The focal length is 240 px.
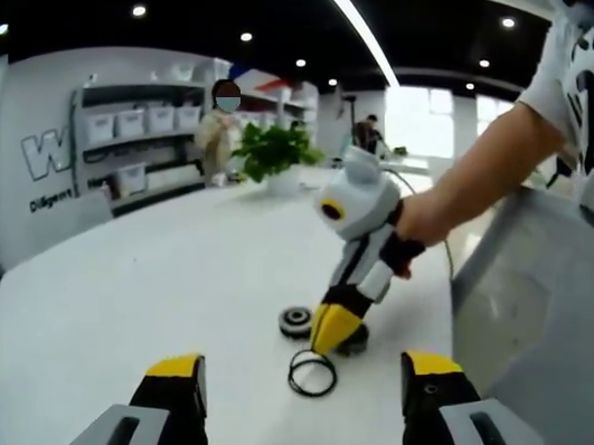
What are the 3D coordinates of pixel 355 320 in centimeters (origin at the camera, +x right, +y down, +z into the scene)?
(5.0, 8.4, 18.8)

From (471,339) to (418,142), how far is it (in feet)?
17.129

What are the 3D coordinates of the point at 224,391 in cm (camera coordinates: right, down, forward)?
(-6.7, 15.1, 16.8)

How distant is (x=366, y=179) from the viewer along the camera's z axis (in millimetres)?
219

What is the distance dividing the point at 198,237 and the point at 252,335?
376 millimetres

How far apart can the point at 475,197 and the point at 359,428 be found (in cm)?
25.9

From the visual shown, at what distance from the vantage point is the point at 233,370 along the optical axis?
0.193 metres

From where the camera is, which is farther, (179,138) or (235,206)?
(179,138)

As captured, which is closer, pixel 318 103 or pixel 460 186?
pixel 460 186

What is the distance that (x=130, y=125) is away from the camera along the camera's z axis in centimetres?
161.3

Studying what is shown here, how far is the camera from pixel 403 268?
0.766 feet

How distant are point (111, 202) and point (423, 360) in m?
2.334

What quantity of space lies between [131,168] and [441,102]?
18.201 feet

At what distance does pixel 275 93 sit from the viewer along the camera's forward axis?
3.445 meters

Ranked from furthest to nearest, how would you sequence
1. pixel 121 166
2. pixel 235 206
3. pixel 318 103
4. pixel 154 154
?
pixel 318 103 > pixel 154 154 > pixel 121 166 > pixel 235 206

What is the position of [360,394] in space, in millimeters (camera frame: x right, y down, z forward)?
(56, 148, 162)

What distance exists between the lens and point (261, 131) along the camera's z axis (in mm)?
904

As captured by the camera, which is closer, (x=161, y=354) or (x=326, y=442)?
(x=326, y=442)

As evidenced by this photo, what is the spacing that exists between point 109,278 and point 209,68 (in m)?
2.787

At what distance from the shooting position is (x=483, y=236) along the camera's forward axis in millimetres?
291

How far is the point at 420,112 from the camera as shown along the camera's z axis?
14.050ft

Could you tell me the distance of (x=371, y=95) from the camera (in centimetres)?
470.2

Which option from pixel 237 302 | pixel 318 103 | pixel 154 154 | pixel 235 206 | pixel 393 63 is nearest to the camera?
pixel 237 302
